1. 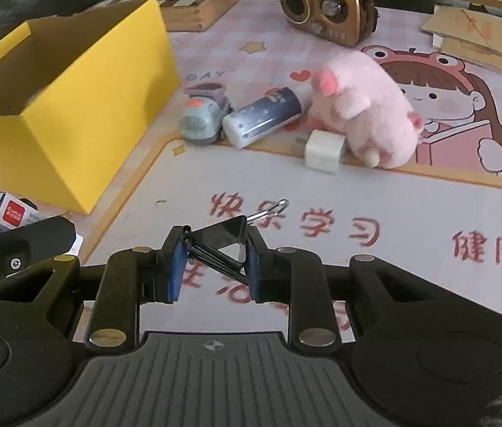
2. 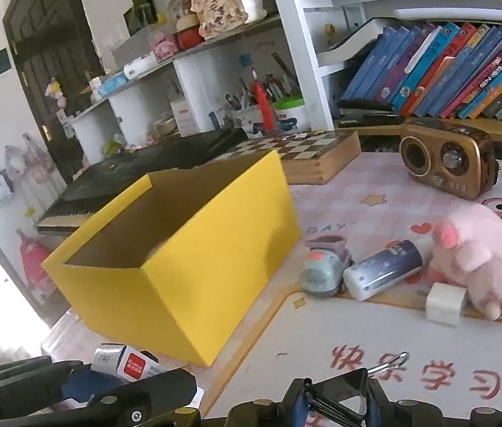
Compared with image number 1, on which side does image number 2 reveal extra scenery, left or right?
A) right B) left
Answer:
B
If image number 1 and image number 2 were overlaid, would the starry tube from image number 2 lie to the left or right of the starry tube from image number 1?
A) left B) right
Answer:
B
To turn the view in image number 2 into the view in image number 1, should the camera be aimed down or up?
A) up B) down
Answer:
B
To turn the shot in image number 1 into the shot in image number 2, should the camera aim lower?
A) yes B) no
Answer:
B
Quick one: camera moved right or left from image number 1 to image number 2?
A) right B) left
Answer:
B
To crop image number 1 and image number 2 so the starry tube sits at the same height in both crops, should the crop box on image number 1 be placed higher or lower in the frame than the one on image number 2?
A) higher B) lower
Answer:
A
